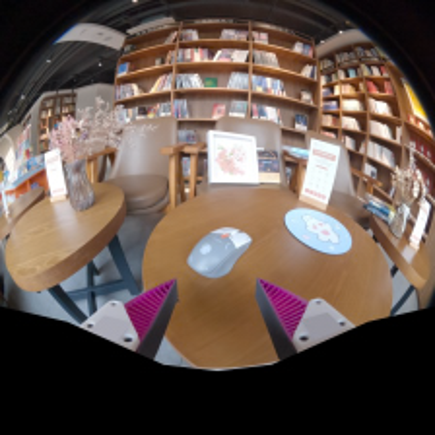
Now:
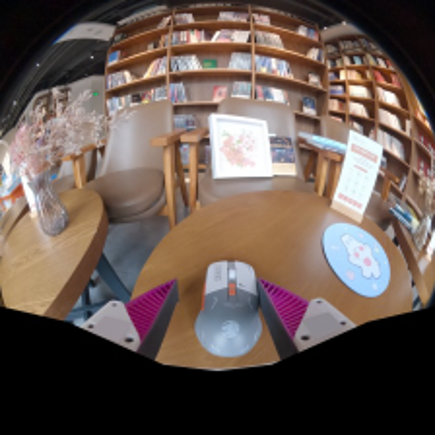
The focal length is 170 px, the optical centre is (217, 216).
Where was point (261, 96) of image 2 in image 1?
[256, 113]
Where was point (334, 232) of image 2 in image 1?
[297, 213]
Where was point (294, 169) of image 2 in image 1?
[278, 178]
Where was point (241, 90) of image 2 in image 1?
[238, 108]
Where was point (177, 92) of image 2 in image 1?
[180, 108]
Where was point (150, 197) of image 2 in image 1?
[157, 195]
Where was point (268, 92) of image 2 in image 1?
[263, 110]
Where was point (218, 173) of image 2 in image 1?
[213, 179]
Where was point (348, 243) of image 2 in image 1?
[308, 220]
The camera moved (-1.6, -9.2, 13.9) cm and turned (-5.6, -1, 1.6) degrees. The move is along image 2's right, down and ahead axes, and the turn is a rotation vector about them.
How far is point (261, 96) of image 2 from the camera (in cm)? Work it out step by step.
Same point in image 1: (256, 113)
Lens distortion: too large to triangulate
Estimated depth ≈ 133.4 cm
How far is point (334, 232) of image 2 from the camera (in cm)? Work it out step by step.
Same point in image 1: (297, 213)
Lens distortion: too large to triangulate
Estimated depth ≈ 29.8 cm
